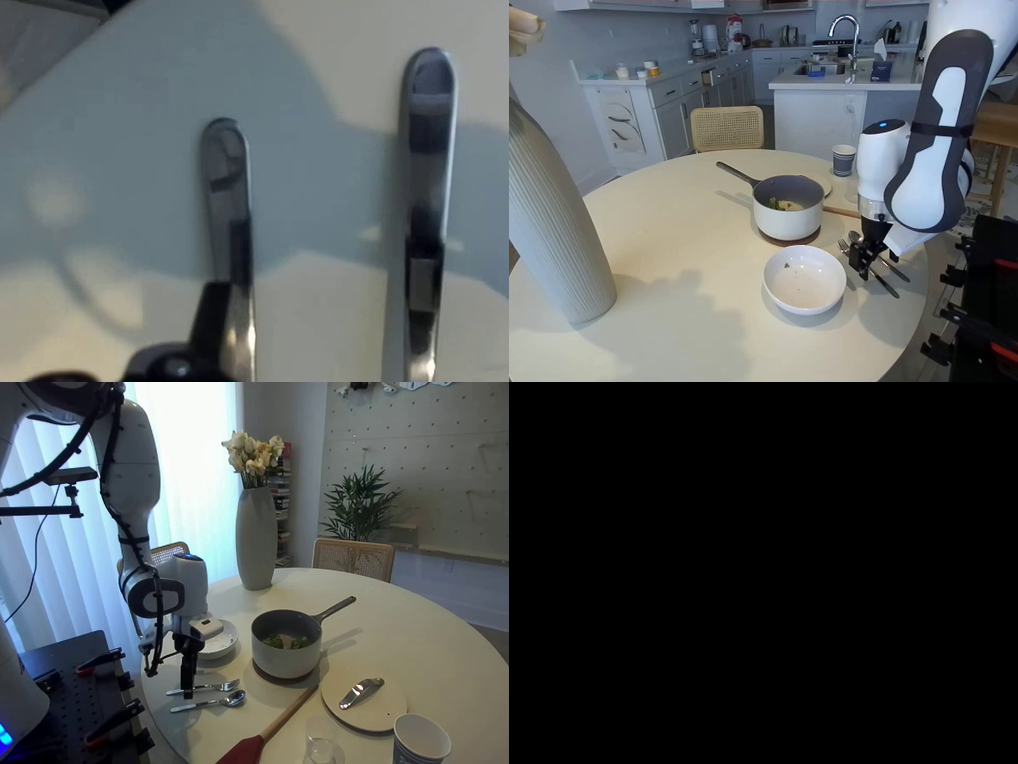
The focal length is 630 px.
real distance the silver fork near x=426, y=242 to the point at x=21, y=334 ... 131 mm.
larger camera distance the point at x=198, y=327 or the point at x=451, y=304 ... The point at x=451, y=304.
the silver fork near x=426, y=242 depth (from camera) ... 175 mm.
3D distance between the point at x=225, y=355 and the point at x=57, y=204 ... 87 mm.
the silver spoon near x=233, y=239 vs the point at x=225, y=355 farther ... The silver spoon near x=233, y=239.
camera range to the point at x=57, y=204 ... 191 mm.
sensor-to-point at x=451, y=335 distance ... 184 mm.
